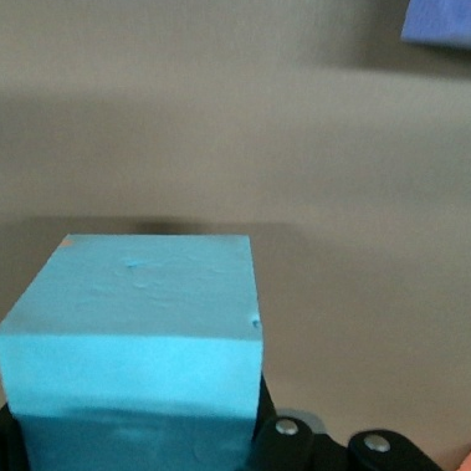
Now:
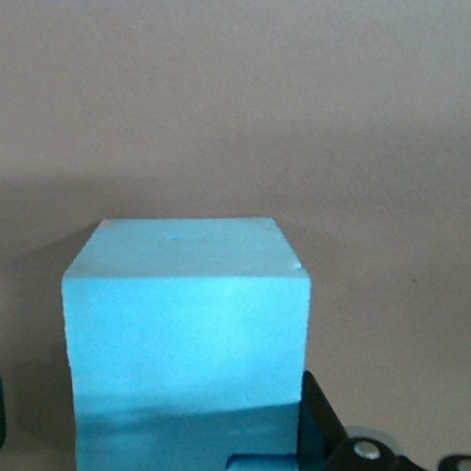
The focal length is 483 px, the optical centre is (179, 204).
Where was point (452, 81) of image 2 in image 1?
[290, 369]
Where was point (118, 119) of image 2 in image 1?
hidden
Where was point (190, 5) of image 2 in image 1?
hidden
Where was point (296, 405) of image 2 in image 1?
on the gripper
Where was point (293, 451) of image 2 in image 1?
on the gripper
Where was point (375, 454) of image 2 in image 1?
on the gripper
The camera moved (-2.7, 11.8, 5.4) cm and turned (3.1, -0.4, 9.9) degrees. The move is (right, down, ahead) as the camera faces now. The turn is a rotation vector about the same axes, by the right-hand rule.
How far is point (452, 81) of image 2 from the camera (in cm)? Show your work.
In image 1: (290, 369)
Lens distortion: small
Corrected for the turn = (290, 369) rotated by (-3.1, 0.4, -9.9) degrees = (325, 376)
Shift in y = 376 - 81 = 295 px
Pixels from centre = 376 - 204 = 172 px
Depth = (focal length * move down - pixels from centre * move ahead) / shift = (483 * 11.8 - 172 * 5.4) / 295 = (5699.4 - 928.8) / 295 = 4770.6 / 295 = 16.2 cm
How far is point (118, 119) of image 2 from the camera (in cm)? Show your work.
In image 1: hidden, so can't triangulate
Depth ≈ 16.2 cm
